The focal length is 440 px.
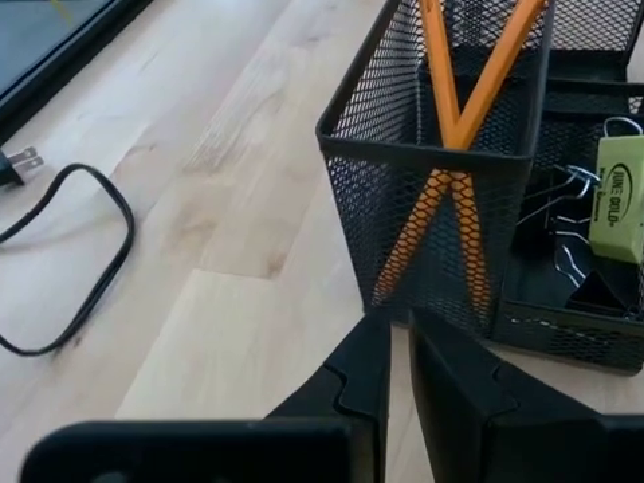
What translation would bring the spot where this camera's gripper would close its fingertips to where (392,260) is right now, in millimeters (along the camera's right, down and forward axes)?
(6, -14, 40)

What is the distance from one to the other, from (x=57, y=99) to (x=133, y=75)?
6.3 centimetres

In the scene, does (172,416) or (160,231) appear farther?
(160,231)

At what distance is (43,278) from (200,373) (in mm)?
117

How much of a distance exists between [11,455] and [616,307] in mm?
245

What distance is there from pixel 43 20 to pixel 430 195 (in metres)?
3.315

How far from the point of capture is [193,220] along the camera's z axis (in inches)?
9.73

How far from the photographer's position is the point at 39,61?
369mm

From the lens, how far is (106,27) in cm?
41.0

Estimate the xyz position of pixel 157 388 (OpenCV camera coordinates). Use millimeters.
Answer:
(-70, 63, 191)

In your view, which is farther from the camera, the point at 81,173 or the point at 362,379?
the point at 81,173

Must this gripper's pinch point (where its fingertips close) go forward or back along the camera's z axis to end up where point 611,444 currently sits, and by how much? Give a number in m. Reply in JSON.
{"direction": "back", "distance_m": 0.075}

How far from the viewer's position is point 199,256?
23.1 cm

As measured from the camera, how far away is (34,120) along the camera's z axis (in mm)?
350

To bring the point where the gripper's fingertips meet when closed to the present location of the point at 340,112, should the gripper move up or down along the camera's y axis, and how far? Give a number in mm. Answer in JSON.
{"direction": "up", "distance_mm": 58}

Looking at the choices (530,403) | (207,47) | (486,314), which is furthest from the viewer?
(207,47)

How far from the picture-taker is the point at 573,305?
0.150 metres

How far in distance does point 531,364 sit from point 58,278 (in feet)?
0.780

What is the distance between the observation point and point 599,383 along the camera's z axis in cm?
15.2

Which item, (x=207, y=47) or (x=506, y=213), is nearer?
(x=506, y=213)

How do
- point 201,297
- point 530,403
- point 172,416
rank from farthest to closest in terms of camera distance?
point 201,297
point 172,416
point 530,403

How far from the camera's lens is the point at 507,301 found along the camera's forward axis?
0.149m

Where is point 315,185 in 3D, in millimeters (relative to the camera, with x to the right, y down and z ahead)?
(-3, -31, 246)

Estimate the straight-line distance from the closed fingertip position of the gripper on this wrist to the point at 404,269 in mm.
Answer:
44

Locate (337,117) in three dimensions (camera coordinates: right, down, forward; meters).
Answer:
(0.005, -0.035, 0.124)

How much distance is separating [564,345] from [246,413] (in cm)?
12.6

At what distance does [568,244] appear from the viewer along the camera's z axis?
0.584ft
